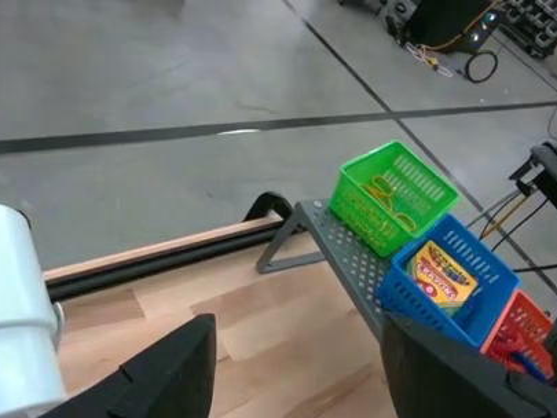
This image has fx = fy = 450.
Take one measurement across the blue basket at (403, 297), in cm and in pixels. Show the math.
Physical size ≈ 12.8 cm
Opposite edges: (399, 252), (504, 307)
Size in the image = √((504 − 399)² + (307 − 252)²) = 119 px
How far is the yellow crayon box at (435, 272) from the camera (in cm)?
49.0
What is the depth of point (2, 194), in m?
1.54
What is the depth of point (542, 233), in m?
2.84
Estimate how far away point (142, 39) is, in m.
2.49
